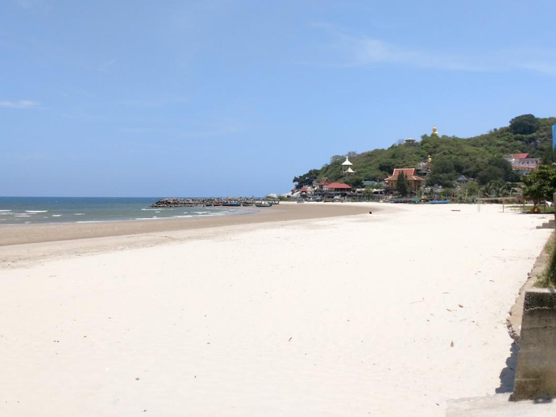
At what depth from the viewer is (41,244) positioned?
1878 centimetres

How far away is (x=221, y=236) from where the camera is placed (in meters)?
19.5

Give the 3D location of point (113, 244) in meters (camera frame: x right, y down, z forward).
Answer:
(-6.29, 1.37, 17.89)

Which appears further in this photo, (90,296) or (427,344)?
(90,296)

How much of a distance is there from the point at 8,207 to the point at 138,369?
84398 millimetres

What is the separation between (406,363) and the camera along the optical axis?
5063 millimetres

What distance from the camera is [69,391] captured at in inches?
186

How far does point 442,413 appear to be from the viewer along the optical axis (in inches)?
155

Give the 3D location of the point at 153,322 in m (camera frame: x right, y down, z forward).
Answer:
(-1.81, 1.66, 6.80)

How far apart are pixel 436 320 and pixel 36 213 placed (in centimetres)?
5329

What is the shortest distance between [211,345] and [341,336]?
1.66 m

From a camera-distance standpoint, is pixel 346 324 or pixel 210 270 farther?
pixel 210 270

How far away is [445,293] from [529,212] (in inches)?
1126

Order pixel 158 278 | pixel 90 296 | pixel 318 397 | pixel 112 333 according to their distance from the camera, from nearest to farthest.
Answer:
pixel 318 397 < pixel 112 333 < pixel 90 296 < pixel 158 278

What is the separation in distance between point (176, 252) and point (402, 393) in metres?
10.6

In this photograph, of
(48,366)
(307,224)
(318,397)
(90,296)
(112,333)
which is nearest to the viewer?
(318,397)

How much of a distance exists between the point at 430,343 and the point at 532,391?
217cm

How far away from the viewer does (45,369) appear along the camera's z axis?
5242mm

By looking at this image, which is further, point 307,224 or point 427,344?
point 307,224

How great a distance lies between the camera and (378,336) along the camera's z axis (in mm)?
5923

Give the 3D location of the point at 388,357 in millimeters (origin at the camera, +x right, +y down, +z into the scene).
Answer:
(1273, 1712, 5244)

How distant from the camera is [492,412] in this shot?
3495 millimetres

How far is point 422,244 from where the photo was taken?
46.4ft
